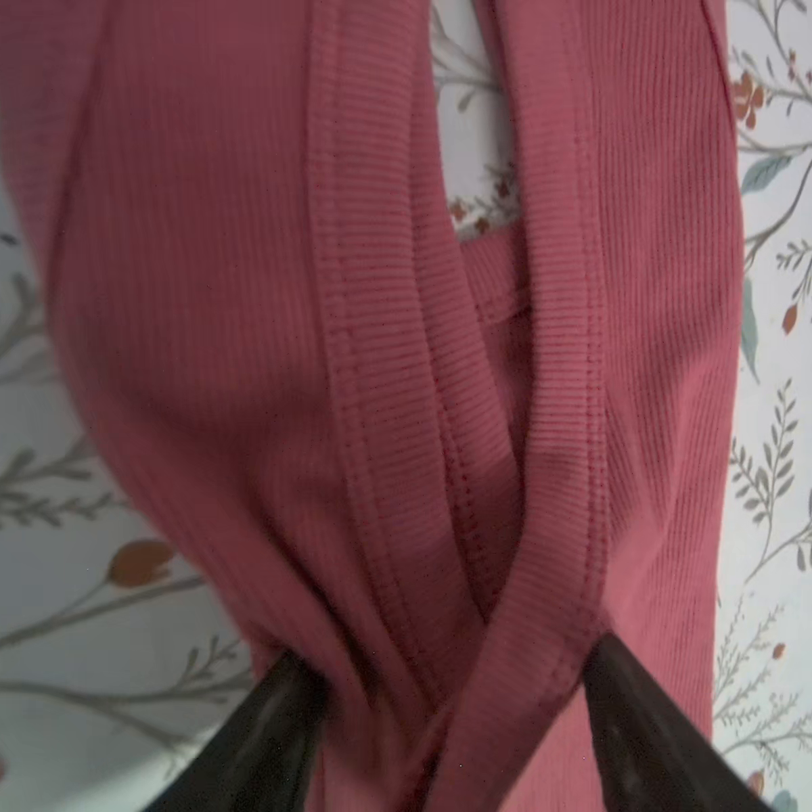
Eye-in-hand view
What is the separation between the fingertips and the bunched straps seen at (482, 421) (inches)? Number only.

1.9

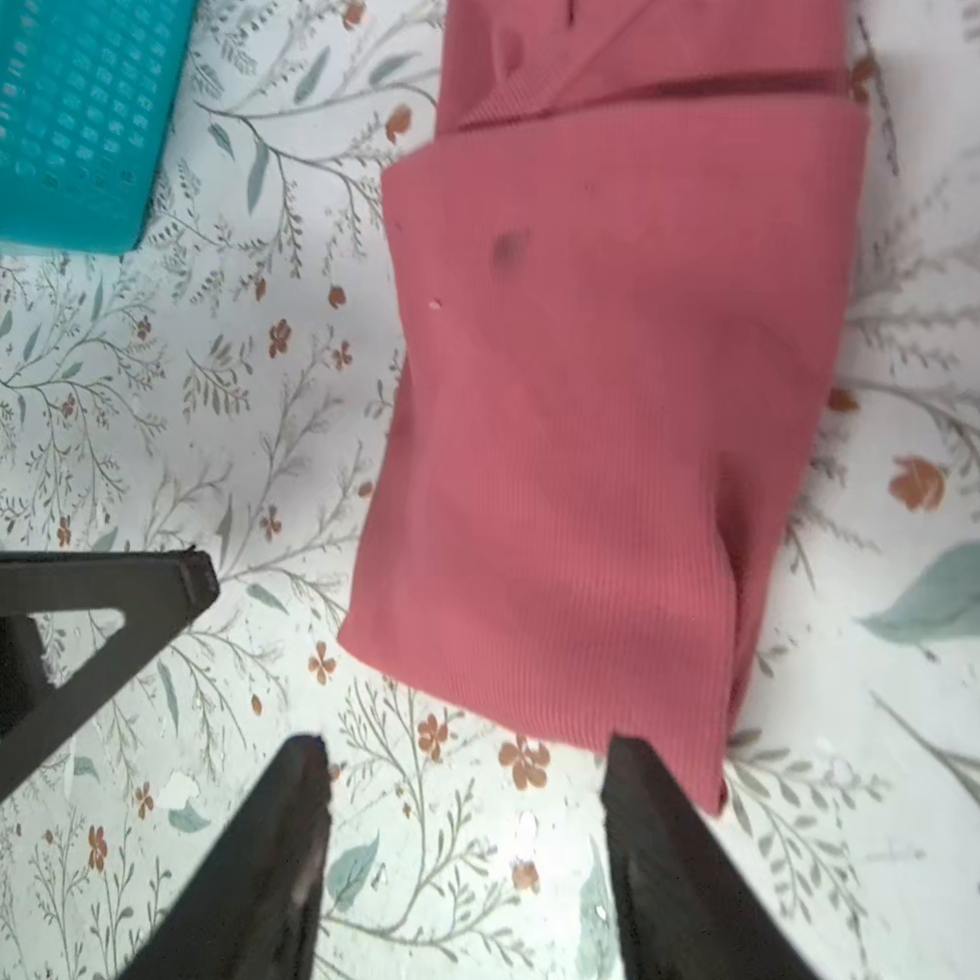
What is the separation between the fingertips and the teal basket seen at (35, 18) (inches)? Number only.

15.5

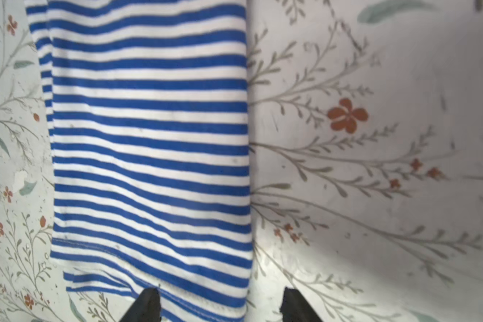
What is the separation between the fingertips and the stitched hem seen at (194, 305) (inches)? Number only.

2.2

